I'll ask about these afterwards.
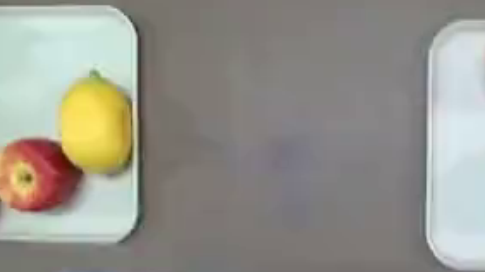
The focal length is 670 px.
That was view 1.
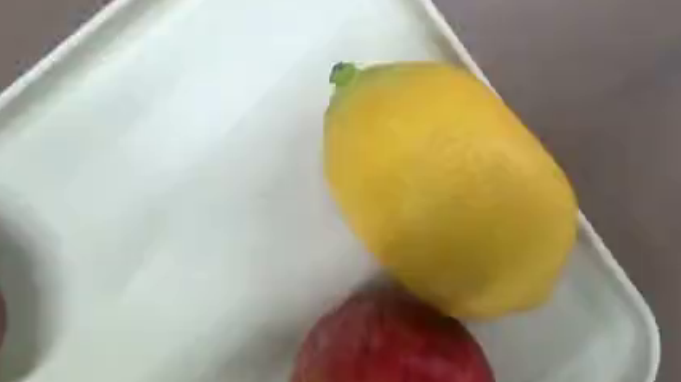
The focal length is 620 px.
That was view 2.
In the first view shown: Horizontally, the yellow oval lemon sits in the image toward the left.
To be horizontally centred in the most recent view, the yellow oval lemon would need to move left.
